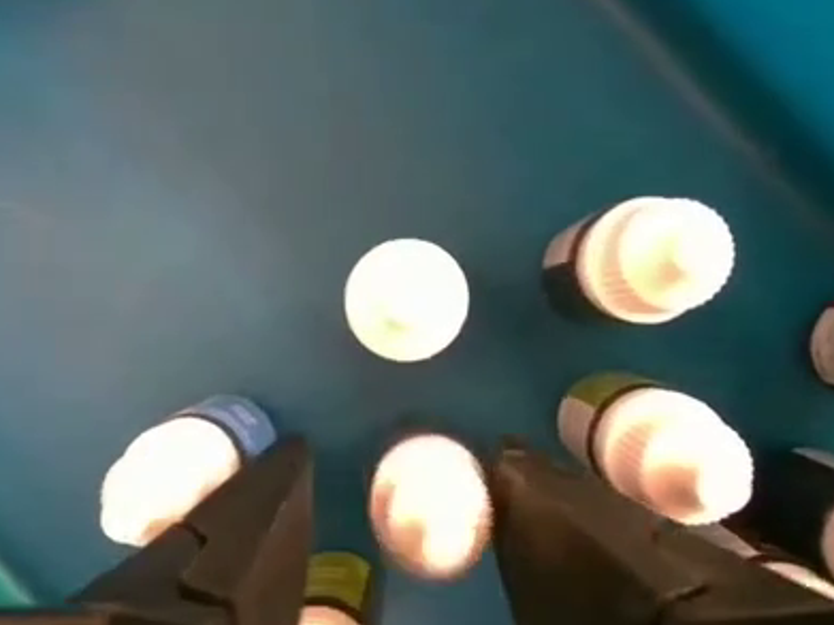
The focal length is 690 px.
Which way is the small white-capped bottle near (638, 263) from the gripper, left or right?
Right.

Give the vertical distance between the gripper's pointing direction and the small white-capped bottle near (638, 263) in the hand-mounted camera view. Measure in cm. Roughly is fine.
3 cm up.

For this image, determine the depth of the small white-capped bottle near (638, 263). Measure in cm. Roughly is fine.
9 cm.

